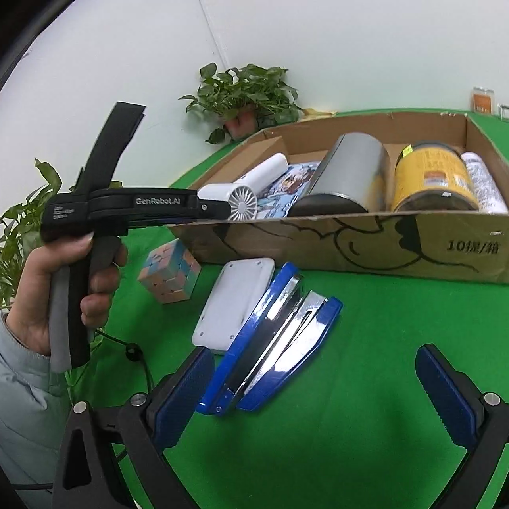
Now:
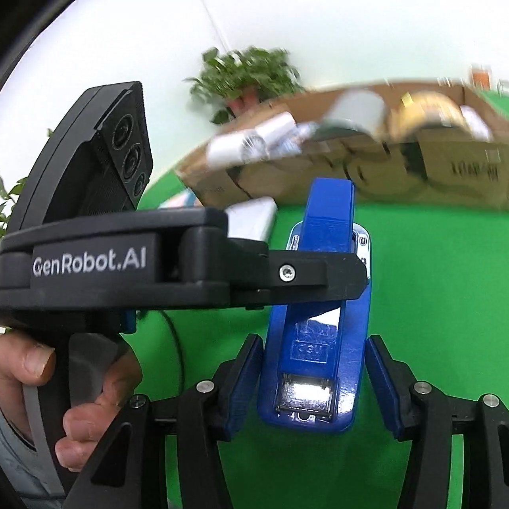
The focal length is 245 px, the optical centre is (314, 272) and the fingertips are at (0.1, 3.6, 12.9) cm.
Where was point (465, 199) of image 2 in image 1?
[460, 274]
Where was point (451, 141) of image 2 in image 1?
[450, 213]
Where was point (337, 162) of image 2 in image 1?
[327, 234]
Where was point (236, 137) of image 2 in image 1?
[224, 187]
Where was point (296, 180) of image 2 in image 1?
[285, 246]
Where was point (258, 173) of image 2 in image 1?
[244, 234]
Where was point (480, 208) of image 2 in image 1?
[475, 282]
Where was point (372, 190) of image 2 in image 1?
[363, 263]
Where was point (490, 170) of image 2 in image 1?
[490, 248]
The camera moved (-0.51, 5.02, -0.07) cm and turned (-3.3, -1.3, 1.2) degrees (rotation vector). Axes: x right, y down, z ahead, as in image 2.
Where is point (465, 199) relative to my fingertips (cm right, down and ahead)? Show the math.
Same point in image 1: (460, 274)
Lens distortion: too large to triangulate
Estimated depth ≈ 17.2 cm
Right of the camera ≈ 12.8 cm
Down from the camera ≈ -6.2 cm
Offset = (right, down, depth) - fingertips = (12.8, -6.2, 17.2) - (0.1, 3.6, 12.9) = (12.7, -9.8, 4.3) cm
Would closing now pinch that exact spot? no
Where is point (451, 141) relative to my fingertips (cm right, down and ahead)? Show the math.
Same point in image 1: (450, 213)
Lens distortion: too large to triangulate
Estimated depth ≈ 13.9 cm
Right of the camera ≈ 10.0 cm
Down from the camera ≈ -9.6 cm
Offset = (right, down, depth) - fingertips = (10.0, -9.6, 13.9) - (0.1, 3.6, 12.9) = (9.9, -13.2, 1.0) cm
Would closing now pinch that exact spot? no
